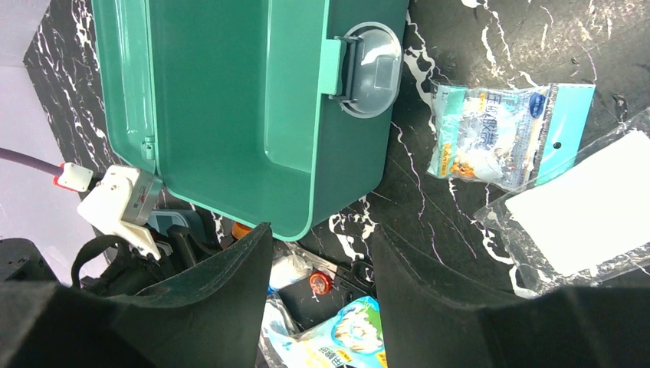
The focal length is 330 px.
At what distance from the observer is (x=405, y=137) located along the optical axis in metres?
0.285

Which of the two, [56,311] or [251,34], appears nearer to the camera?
[56,311]

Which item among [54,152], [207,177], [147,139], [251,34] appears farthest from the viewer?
[54,152]

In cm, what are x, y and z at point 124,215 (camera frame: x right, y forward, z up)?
(-15.2, 24.8, -2.1)

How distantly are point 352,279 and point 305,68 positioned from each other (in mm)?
217

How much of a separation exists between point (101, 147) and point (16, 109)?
249 mm

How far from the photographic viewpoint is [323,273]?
36.3 cm

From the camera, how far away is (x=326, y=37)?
166 mm

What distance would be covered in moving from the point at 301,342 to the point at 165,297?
0.322m

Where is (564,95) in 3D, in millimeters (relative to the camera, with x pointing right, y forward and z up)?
(158, 218, 61)

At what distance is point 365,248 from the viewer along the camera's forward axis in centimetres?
33.3

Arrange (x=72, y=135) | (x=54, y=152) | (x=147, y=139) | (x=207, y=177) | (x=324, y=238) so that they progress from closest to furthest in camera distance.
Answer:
(x=147, y=139) → (x=207, y=177) → (x=324, y=238) → (x=72, y=135) → (x=54, y=152)

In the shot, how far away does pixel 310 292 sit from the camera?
0.385 m

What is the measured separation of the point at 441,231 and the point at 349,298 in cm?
12.9

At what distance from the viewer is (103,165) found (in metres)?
0.582

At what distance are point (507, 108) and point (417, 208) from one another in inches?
4.25

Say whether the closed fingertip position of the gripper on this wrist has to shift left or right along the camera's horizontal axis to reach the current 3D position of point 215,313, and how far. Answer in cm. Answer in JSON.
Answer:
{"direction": "left", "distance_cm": 2.3}

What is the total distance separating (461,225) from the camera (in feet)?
0.906

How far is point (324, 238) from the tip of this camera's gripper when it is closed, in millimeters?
210

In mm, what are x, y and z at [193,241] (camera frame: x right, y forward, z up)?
(-116, 291, -47)

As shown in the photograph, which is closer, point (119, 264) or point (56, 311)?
point (56, 311)

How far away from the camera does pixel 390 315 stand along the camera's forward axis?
110mm

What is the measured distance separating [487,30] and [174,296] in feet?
0.855

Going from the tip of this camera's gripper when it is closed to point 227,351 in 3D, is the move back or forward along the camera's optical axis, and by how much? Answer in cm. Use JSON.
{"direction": "back", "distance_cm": 6.5}

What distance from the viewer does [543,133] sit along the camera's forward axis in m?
0.227

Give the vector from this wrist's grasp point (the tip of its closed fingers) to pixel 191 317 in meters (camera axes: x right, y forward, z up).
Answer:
(-0.023, -0.087, -0.005)

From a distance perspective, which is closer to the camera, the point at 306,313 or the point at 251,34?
the point at 251,34
